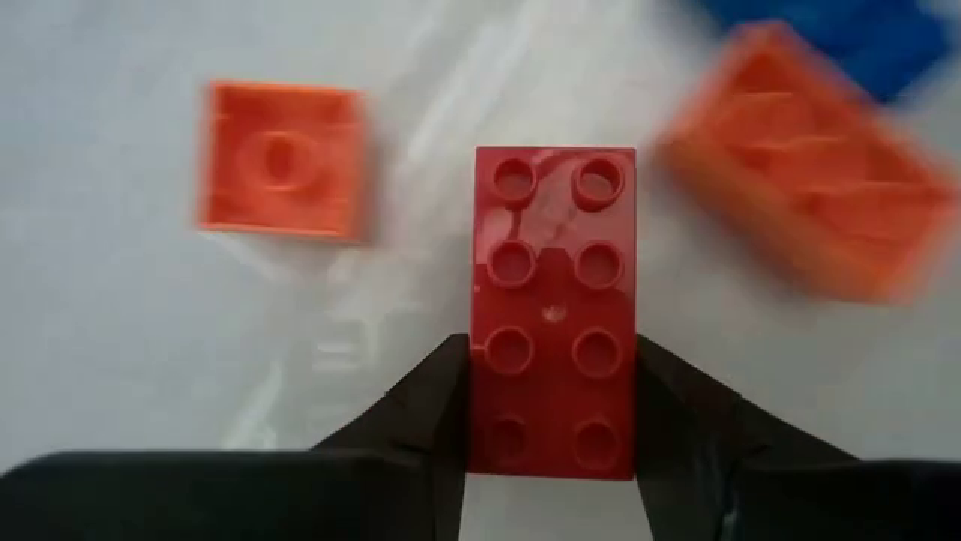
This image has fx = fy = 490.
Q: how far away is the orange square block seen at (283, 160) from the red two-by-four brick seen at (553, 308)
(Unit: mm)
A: 65mm
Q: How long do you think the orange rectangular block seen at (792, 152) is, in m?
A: 0.064m
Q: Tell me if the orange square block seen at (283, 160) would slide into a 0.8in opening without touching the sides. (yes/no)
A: No
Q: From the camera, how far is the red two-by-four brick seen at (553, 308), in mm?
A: 90mm
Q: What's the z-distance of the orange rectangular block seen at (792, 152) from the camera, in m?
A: 0.107m
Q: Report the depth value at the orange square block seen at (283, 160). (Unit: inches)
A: 4.1in
